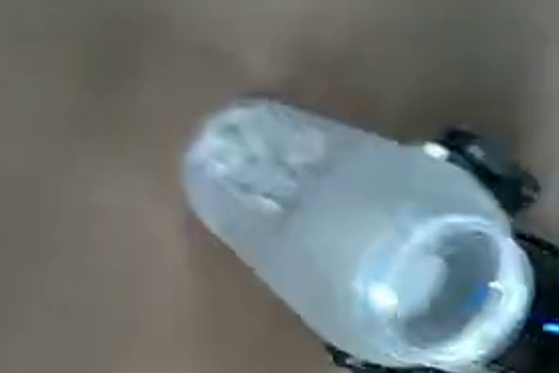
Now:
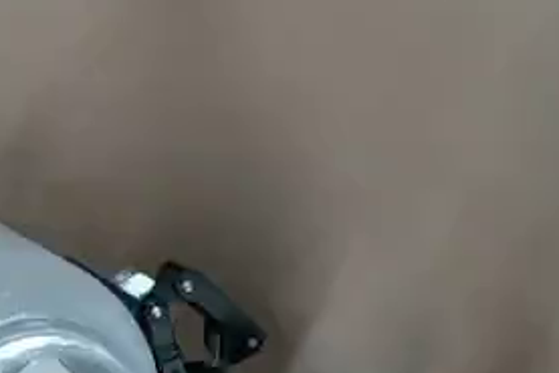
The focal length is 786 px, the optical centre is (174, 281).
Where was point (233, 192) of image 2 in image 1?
[490, 49]
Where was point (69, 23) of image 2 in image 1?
out of view
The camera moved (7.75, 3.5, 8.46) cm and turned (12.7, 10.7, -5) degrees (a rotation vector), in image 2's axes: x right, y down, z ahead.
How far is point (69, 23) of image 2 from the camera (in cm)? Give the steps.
Match in image 1: out of view, so can't triangulate
Depth ~ 41.9 cm
